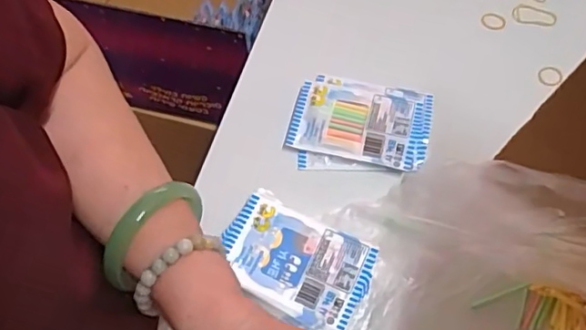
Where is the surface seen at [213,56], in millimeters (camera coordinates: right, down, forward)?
(-87, -119, 615)

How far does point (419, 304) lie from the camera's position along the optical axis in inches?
15.73

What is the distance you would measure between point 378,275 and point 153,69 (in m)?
0.40

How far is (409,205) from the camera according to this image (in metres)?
0.43

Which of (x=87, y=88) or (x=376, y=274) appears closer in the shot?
(x=87, y=88)

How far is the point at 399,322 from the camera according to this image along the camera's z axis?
398 mm

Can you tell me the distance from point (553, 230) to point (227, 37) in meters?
0.37

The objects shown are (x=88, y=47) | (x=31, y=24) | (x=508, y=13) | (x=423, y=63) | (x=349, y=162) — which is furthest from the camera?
(x=423, y=63)

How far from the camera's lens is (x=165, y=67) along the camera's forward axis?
662 mm

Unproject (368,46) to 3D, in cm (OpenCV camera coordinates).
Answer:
(8.7, -13.6, 64.8)

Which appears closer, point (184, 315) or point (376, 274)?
point (184, 315)

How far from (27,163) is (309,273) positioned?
21.0cm

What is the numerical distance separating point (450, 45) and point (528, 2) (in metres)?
0.08

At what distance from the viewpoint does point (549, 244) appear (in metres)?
0.35

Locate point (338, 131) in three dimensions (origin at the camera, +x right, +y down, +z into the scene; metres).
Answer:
(0.038, -0.028, 0.468)

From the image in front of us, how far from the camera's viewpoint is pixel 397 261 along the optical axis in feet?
1.36

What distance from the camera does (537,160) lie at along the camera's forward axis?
0.37 meters

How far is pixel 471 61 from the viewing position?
0.57 meters

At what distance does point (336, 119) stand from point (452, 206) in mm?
121

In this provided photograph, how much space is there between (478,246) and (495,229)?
0.065 feet

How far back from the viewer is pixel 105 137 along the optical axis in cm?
35.5

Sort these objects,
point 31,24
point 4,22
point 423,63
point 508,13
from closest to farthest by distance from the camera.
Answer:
1. point 4,22
2. point 31,24
3. point 508,13
4. point 423,63

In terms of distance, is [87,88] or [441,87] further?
[441,87]
